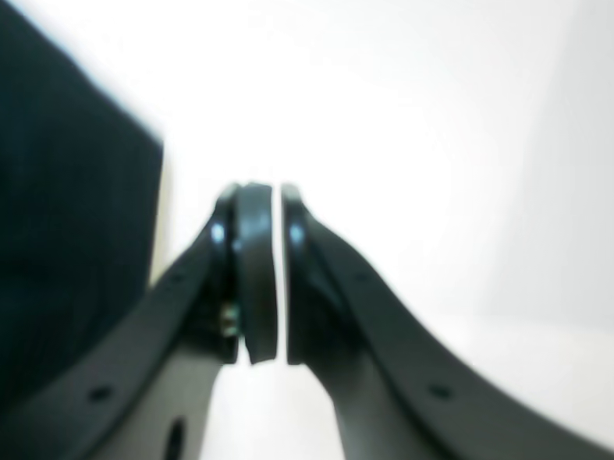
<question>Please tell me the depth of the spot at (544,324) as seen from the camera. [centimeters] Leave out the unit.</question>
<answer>27.8</answer>
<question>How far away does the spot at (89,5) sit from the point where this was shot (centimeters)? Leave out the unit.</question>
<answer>17.7</answer>
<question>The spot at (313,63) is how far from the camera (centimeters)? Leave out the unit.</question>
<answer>22.1</answer>
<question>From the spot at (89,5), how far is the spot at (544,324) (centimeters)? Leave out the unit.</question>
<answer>30.4</answer>
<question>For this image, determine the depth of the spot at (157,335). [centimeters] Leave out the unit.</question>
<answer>6.9</answer>
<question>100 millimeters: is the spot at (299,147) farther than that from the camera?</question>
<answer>yes</answer>
